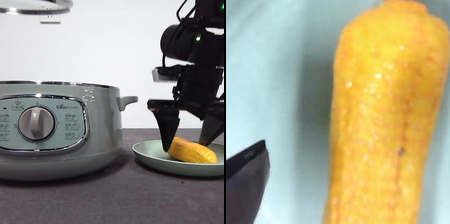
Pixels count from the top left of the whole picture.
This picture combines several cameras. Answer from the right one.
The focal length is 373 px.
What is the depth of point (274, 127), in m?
0.153
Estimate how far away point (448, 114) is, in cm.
15.3
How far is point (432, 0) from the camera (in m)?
0.149
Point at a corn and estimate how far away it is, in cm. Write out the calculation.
Location: (386, 129)
Opposite edges: (330, 136), (429, 143)
Apparent size = √((429 - 330)² + (143 - 136)²) = 99 px
Physical size ≈ 3.3 cm
Distance = focal length · physical size / apparent size = 373 · 3.3 / 99 = 12.4 cm
